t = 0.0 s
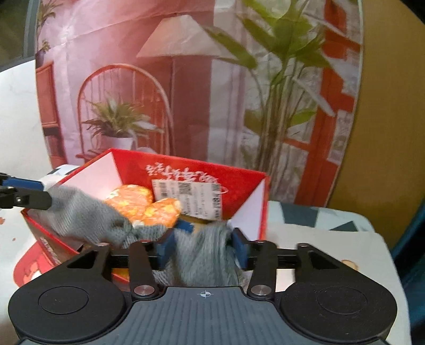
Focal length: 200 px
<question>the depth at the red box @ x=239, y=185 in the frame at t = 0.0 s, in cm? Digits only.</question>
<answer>31.8</answer>
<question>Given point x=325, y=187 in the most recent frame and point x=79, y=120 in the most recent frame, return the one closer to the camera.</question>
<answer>point x=325, y=187 in the most recent frame</answer>
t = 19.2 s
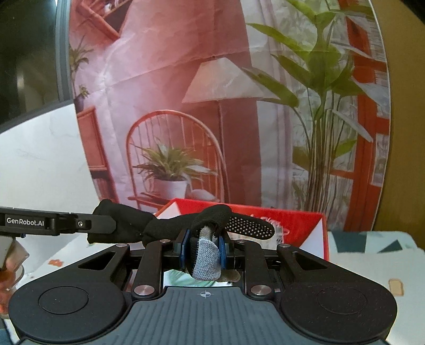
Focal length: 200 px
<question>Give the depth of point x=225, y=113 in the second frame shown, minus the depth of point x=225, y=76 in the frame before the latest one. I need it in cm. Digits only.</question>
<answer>8.7</answer>
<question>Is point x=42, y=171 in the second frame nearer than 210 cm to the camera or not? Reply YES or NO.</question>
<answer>YES</answer>
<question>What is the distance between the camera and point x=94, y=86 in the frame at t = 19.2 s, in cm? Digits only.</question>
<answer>68.9</answer>
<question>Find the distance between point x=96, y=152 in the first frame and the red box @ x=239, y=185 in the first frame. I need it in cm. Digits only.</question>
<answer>63.1</answer>
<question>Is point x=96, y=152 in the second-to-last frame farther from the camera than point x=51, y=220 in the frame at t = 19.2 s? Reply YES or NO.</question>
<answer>YES</answer>
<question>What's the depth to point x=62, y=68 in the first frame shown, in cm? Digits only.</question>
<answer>53.2</answer>
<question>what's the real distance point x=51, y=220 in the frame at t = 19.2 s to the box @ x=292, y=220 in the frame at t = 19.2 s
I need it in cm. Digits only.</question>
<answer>34.5</answer>
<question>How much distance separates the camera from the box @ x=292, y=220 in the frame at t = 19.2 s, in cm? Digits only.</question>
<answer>32.0</answer>
